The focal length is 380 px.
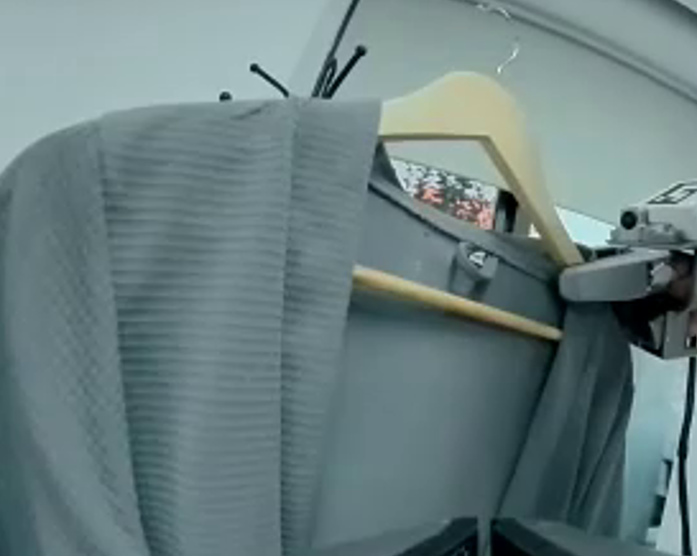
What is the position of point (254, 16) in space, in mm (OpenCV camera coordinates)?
(-341, -824, 1191)

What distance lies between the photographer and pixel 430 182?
4.348 ft

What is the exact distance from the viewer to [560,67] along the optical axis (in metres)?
1.254

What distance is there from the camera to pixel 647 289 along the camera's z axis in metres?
0.237

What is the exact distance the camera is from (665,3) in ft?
3.389

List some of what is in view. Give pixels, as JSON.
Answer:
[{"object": "garment", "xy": [157, 381]}]

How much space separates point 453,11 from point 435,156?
0.647 meters

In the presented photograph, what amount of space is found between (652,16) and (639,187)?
737 mm

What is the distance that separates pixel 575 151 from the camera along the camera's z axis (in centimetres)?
118.8

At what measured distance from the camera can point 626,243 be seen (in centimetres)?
28.4

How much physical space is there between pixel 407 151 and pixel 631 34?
107.3cm

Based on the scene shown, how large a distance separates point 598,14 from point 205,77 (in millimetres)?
1411

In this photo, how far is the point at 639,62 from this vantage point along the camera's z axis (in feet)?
3.983

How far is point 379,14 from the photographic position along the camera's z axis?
4.446ft

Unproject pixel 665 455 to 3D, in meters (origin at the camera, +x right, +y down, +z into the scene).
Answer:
(1.262, 0.726, 1.105)

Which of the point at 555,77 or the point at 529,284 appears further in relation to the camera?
the point at 555,77
